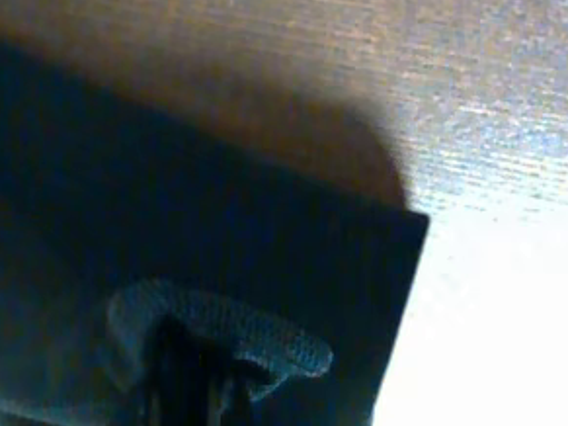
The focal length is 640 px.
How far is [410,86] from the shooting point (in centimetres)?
18.2

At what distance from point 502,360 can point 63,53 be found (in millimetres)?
164

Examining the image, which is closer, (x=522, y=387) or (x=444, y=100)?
(x=444, y=100)

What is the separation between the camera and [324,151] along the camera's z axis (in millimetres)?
190

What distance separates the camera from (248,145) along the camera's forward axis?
190mm

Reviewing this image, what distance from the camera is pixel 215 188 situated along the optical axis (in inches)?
7.36

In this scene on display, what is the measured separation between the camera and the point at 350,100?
184 millimetres

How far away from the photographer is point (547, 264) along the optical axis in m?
0.199

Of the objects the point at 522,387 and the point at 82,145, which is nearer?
the point at 82,145

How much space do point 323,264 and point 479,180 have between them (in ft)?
0.162

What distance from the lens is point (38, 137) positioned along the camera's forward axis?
182mm

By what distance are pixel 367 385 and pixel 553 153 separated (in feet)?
0.271

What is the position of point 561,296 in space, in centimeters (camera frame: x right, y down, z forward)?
(7.8, 2.4, 20.3)

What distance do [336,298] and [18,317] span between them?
3.75 inches

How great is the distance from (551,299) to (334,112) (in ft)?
0.276

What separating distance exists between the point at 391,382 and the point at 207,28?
0.414 feet

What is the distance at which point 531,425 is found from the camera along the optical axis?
0.219m

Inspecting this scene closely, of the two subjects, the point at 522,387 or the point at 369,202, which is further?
the point at 522,387

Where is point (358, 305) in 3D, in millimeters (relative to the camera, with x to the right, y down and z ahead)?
(20, 27, 192)

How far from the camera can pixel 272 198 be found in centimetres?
18.8

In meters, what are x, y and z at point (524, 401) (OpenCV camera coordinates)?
(0.073, 0.058, 0.216)
